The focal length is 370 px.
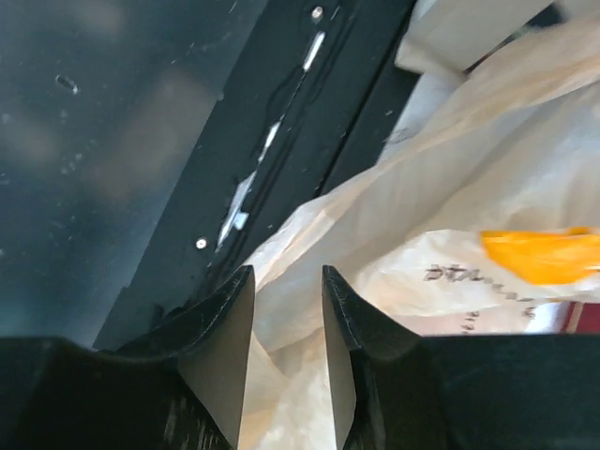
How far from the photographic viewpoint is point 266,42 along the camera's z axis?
13.57 inches

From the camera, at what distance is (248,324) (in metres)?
0.139

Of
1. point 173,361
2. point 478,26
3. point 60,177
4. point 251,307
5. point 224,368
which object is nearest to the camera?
point 173,361

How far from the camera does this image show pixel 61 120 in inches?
13.55

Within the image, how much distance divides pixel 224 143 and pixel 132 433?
12.41 inches

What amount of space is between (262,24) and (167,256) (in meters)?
0.236

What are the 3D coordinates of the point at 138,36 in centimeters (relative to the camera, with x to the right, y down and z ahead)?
(-15.6, -18.1, 34.5)

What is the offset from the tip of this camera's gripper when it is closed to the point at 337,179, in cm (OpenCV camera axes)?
(3.9, -6.5, 20.4)

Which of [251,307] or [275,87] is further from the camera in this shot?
[275,87]

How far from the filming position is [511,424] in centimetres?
2.9

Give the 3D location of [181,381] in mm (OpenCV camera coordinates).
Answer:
(-21, 27, 64)

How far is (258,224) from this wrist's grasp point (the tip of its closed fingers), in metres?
0.205

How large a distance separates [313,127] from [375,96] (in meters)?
0.067

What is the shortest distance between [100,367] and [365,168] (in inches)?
13.04

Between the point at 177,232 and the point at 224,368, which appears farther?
the point at 177,232

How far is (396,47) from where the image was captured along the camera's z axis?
1.151ft

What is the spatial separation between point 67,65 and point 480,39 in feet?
1.187

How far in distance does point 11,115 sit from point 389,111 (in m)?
0.358

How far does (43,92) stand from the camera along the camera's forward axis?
34.3cm

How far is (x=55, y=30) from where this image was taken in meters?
0.342

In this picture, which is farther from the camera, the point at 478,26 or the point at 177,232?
the point at 177,232

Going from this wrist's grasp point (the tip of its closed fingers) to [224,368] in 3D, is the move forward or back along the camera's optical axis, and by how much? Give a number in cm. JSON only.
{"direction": "back", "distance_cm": 5.1}

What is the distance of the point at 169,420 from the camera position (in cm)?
6.1

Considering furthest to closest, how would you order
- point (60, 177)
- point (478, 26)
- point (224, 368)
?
1. point (60, 177)
2. point (478, 26)
3. point (224, 368)

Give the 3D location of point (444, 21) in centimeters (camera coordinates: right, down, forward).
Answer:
(10.9, -15.8, 28.0)

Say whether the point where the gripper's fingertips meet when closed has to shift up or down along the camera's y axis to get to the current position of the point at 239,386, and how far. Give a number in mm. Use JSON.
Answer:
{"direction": "down", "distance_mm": 33}

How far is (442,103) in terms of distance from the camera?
348mm
